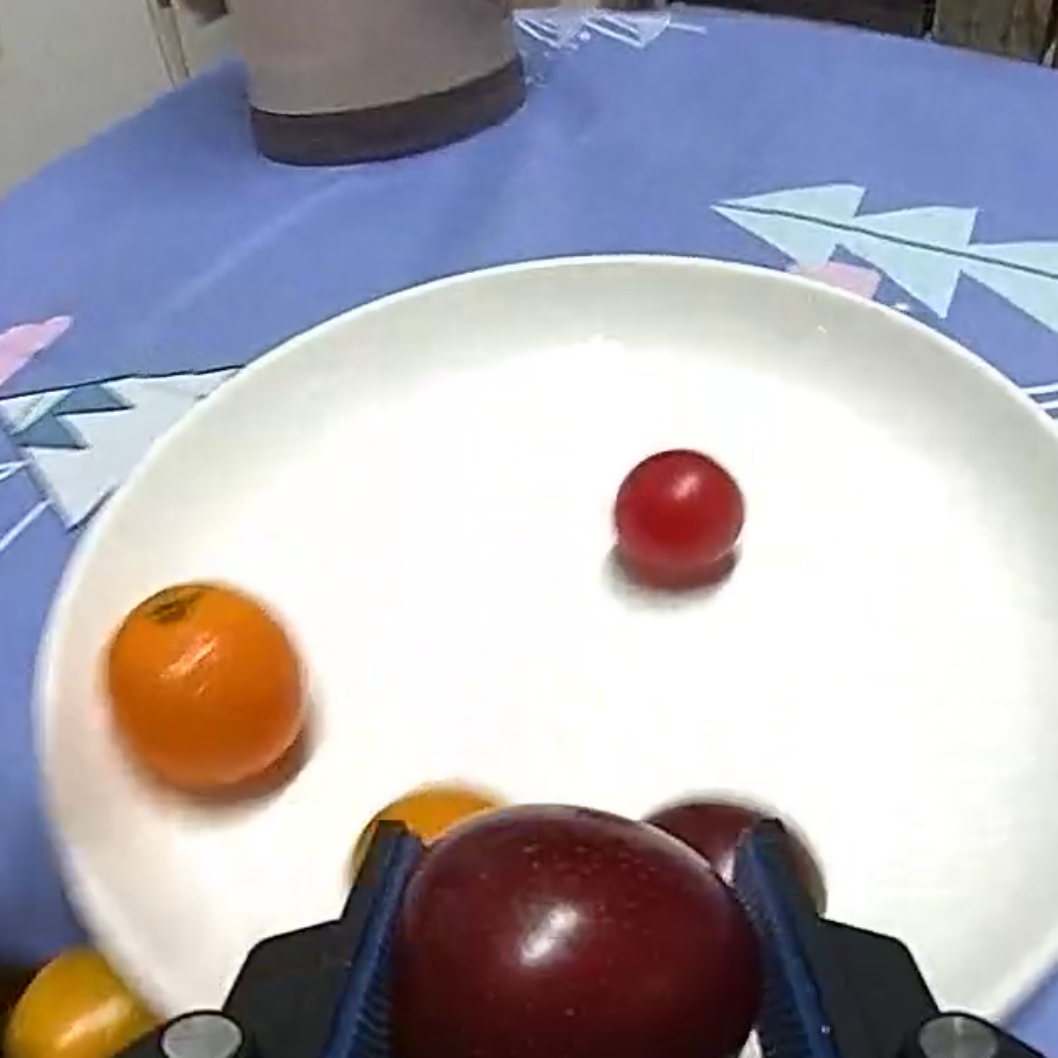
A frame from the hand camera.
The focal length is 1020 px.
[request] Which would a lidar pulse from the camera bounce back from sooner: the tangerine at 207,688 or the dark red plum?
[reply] the dark red plum
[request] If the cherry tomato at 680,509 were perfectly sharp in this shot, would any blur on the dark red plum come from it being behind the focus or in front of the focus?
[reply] in front of the focus
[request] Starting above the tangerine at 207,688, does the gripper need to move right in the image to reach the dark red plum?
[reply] yes
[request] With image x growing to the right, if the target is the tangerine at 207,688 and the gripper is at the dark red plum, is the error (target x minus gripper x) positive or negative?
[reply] negative
